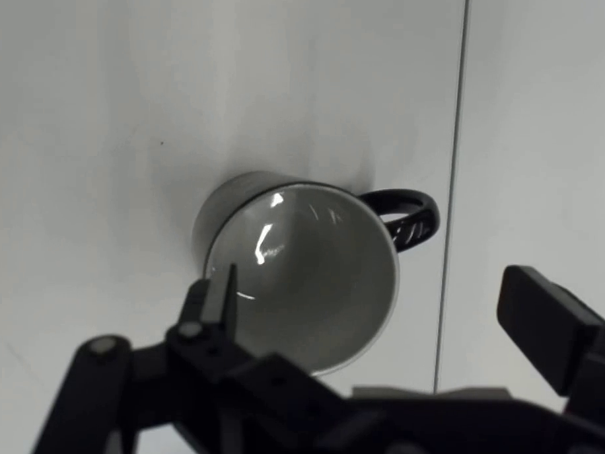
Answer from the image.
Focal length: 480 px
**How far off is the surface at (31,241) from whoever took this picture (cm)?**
25.4 cm

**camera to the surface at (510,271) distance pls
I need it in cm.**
16.0 cm

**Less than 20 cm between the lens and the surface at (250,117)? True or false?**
false

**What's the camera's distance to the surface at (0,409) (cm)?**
26.3 cm

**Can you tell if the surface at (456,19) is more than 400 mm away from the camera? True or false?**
false

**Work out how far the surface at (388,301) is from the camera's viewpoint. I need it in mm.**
200 mm

